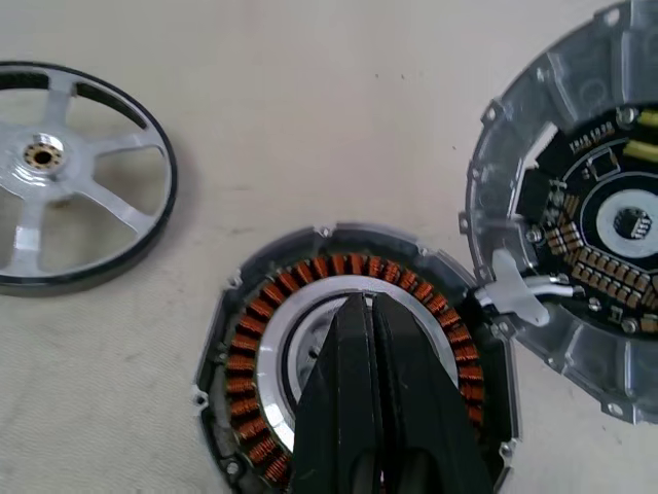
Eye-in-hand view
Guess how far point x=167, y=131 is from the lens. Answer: Approx. 17.4cm
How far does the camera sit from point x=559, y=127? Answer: Approx. 10.1cm
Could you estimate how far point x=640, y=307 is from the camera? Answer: Approx. 9.5cm
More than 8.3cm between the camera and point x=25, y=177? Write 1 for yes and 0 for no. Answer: 1
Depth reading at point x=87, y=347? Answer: Approx. 12.6cm
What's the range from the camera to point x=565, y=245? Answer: Approx. 10.7cm
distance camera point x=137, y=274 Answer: Approx. 14.2cm
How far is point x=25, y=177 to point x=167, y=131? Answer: Approx. 6.2cm
